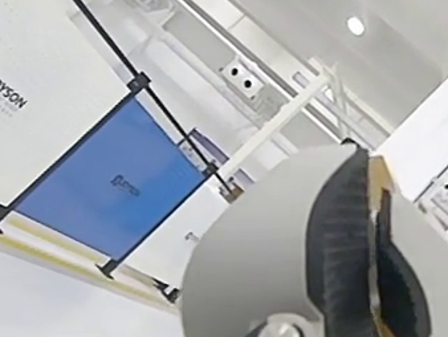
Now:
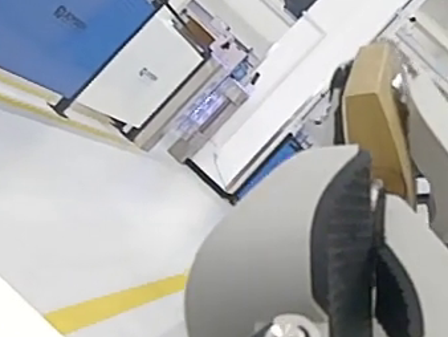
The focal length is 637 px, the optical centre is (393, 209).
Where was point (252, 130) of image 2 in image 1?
hidden
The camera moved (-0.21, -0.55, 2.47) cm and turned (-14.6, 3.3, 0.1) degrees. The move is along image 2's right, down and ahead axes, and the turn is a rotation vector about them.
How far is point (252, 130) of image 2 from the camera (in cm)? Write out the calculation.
Same point in image 1: hidden, so can't triangulate
Depth by eye ~ 669.6 cm
